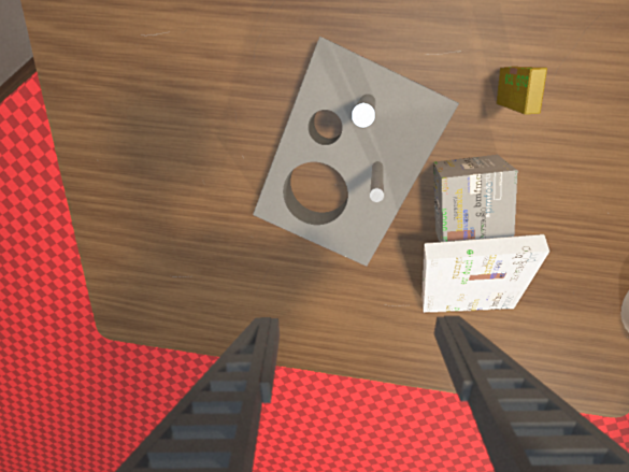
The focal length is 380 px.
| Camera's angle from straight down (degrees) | 26 |
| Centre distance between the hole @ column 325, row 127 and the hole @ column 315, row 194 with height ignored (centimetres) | 5.2 |
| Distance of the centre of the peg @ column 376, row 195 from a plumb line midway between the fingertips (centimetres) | 0.6 |
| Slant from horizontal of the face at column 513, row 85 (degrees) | 90 |
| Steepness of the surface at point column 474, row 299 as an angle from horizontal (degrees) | 35 |
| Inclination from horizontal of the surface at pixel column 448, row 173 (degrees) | 88 |
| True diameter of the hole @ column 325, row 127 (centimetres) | 2.5 |
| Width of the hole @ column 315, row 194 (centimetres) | 5.2 |
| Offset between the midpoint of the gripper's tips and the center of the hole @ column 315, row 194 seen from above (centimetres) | 5.1 |
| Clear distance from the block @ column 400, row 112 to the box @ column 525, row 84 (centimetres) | 3.1 |
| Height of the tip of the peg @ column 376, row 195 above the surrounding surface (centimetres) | 6.8 |
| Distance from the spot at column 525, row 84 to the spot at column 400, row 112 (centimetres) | 7.7 |
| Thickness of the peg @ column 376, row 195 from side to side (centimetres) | 0.8 |
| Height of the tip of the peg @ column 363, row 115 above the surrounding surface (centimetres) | 7.0 |
